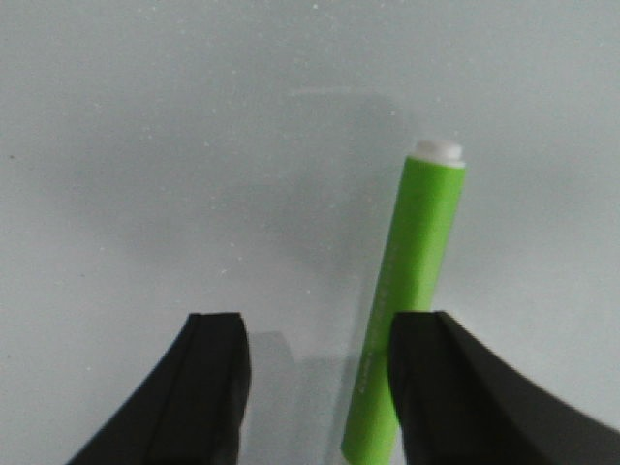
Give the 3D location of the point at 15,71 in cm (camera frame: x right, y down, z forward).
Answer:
(-8.4, -4.3, 13.8)

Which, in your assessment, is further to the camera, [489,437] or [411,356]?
[411,356]

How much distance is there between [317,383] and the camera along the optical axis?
15.0 centimetres

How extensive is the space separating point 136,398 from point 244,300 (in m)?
0.065

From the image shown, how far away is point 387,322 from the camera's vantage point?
0.421ft

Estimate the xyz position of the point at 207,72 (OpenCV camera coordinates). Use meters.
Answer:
(-0.028, -0.042, 0.134)

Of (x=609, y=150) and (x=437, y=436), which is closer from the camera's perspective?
(x=437, y=436)

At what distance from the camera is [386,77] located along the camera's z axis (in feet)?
0.426

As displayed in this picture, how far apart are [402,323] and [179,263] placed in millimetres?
72

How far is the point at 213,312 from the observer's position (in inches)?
5.83

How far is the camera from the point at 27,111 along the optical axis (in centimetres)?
14.0

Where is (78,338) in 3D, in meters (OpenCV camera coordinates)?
(-0.073, 0.037, 0.154)

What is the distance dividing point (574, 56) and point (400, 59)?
0.045 m

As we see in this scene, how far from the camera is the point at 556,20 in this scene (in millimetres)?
123

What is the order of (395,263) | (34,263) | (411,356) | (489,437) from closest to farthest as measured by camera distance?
(489,437) < (411,356) < (395,263) < (34,263)

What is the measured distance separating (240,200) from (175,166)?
2.1 centimetres

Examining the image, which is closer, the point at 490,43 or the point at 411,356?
the point at 411,356

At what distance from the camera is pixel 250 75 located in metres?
0.133

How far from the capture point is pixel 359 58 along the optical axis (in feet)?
0.425

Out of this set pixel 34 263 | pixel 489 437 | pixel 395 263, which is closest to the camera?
pixel 489 437

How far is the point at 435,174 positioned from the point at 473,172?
21 millimetres

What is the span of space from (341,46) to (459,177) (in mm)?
47

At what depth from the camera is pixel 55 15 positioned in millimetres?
134
